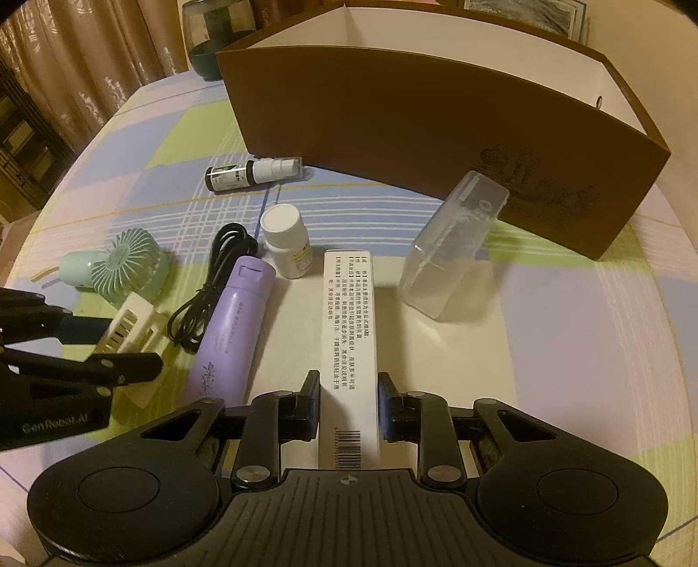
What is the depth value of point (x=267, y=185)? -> Around 27.1 cm.
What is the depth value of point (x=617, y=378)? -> Around 16.2 cm.
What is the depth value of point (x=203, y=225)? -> Around 25.6 cm.
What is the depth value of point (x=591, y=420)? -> Around 15.2 cm.
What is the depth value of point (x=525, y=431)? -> Around 7.3 cm.
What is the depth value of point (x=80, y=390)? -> Around 9.8 cm.
